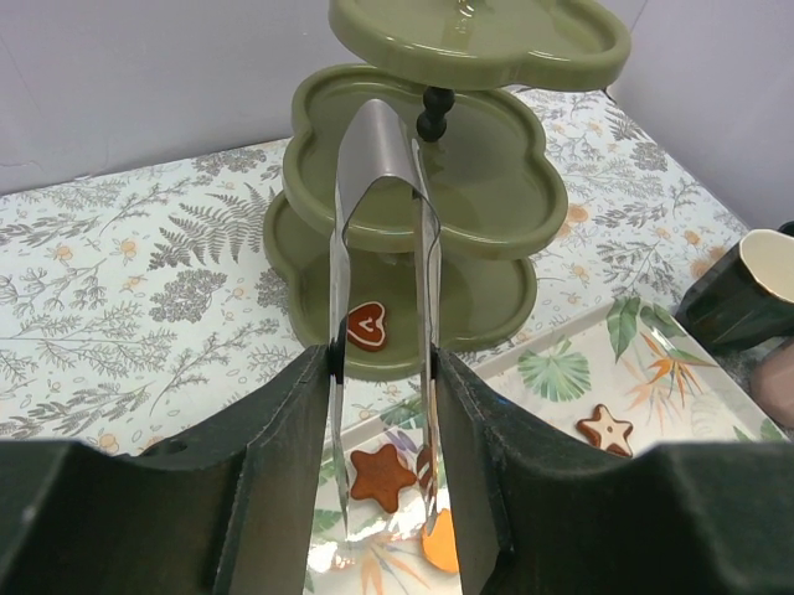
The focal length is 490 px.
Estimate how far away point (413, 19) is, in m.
0.275
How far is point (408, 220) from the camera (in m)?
0.334
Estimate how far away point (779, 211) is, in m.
0.600
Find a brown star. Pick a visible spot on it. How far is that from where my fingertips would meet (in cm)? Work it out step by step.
Where the fingertips would meet: pixel (382, 360), depth ≈ 14.9 cm
Brown star: pixel (381, 476), depth ≈ 35.9 cm
Forward = object depth − fingertip depth = 35.9 − 14.9 = 21.0 cm
Right of the fingertips ≈ -0.3 cm
Down from the fingertips ≈ 11.1 cm
Distance = √(forward² + right² + down²) = √(21.0² + (-0.3)² + 11.1²) = 23.8 cm
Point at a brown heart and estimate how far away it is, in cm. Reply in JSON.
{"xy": [365, 319], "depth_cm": 44.5}
